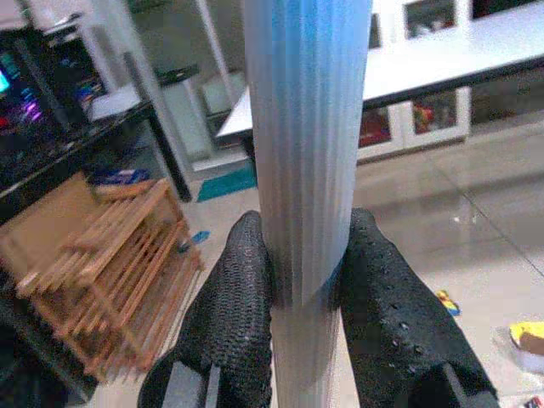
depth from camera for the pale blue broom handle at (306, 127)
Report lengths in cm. 6.1
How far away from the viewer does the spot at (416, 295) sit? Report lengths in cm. 6.3
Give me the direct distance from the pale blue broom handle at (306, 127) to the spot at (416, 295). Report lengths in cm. 3.7
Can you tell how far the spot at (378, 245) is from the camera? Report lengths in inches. 3.1
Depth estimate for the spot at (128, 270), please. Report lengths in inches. 48.5
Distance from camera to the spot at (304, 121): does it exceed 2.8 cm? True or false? True
